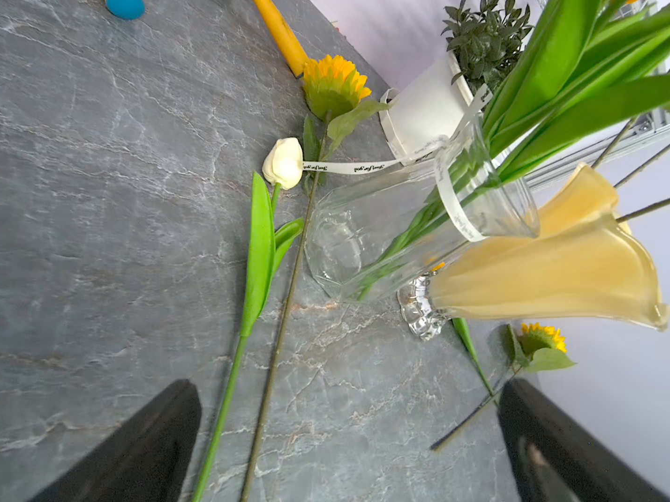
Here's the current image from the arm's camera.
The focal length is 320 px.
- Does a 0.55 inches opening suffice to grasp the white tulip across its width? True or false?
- false
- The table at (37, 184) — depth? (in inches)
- 7 inches from the camera.
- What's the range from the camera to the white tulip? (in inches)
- About 11 inches from the camera.
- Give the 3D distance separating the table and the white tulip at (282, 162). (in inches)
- Approximately 6 inches.
